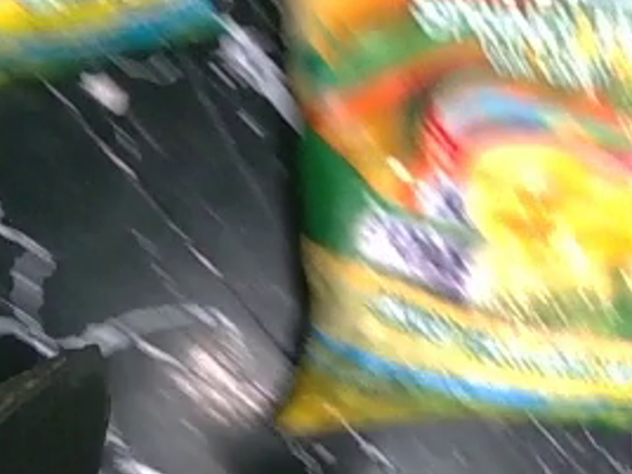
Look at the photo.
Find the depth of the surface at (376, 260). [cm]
It's roughly 20.6 cm from the lens.
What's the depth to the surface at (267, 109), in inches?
Roughly 9.4 in from the viewpoint.
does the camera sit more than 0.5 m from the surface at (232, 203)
No
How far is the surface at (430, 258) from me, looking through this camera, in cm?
About 20.8 cm from the camera.
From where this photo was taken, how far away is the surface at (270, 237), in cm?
Maybe 23.2 cm.
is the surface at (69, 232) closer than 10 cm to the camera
No
